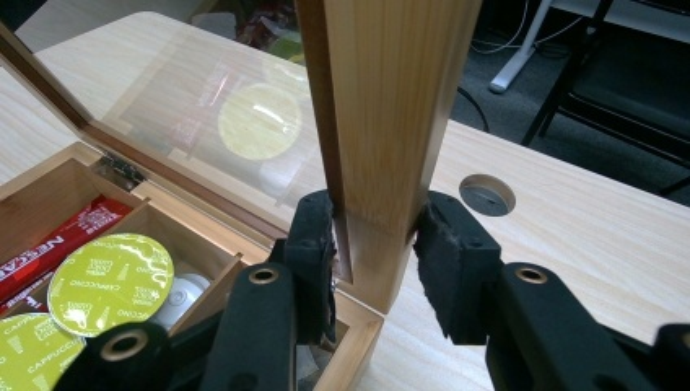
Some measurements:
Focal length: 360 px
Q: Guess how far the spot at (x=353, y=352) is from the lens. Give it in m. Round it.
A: It's about 0.16 m away.
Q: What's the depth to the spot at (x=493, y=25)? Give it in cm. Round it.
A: Maybe 175 cm.
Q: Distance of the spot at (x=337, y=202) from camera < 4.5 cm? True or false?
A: False.
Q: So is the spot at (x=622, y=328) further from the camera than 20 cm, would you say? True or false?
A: True.
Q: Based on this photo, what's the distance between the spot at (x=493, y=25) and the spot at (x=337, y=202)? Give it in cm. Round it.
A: ~200 cm
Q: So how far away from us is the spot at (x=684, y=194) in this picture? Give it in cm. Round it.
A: The camera is 116 cm from the spot at (x=684, y=194).
